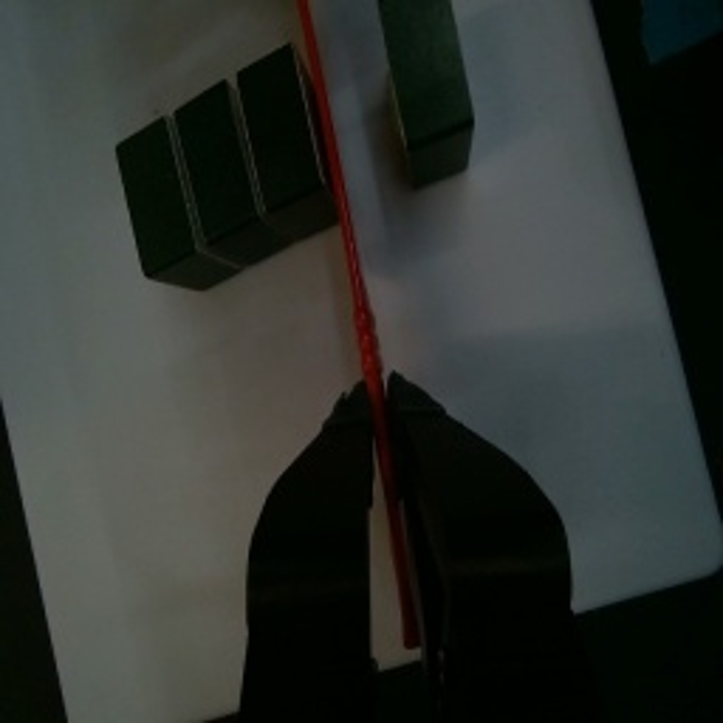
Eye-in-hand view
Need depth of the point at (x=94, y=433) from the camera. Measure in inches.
7.5 inches.
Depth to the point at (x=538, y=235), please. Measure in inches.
6.4 inches.
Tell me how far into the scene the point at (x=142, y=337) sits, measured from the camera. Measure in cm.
18.6 centimeters.
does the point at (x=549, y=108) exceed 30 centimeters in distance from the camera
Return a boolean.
False
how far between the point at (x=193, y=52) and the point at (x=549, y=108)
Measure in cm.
14.1 centimeters.
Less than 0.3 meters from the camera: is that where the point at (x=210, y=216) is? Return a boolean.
True
